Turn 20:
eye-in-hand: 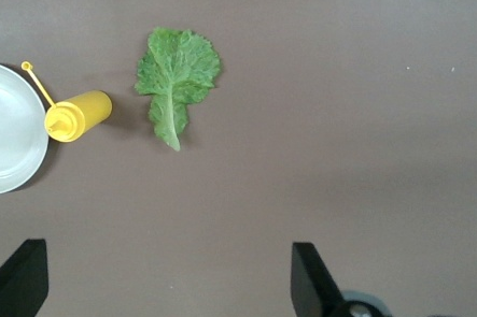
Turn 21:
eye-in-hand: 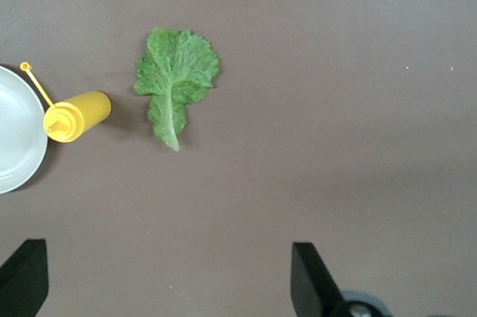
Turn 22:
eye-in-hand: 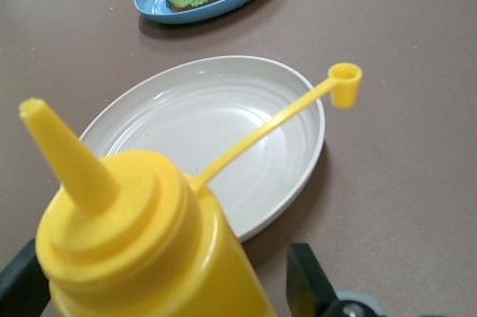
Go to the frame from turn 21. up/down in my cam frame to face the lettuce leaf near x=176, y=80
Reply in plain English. Up, toward the lettuce leaf near x=176, y=80.
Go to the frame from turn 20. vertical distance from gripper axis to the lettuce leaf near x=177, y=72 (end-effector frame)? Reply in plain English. Target offset 2.0 inches up.
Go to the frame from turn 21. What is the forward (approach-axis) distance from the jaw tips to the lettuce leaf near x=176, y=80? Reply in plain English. Roughly 17.1 inches.
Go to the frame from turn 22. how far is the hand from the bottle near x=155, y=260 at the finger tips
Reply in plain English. Approximately 3.3 inches.
